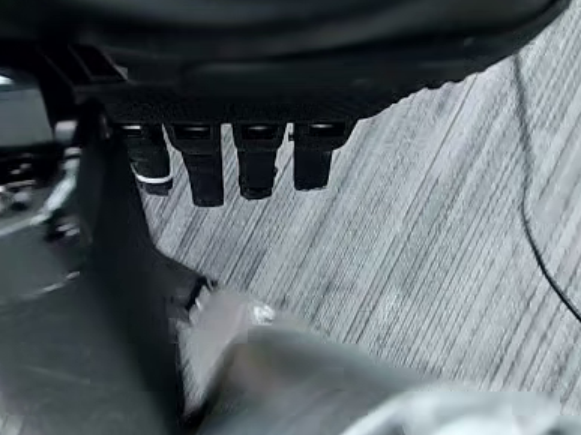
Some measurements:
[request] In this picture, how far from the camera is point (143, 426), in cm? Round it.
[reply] approximately 10 cm
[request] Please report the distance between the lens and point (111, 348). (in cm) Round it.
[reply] approximately 7 cm
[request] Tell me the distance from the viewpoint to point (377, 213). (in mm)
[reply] approximately 573 mm
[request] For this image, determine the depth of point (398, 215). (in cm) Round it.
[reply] approximately 57 cm
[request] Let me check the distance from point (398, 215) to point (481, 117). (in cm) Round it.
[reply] approximately 15 cm
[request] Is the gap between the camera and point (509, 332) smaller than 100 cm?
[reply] yep
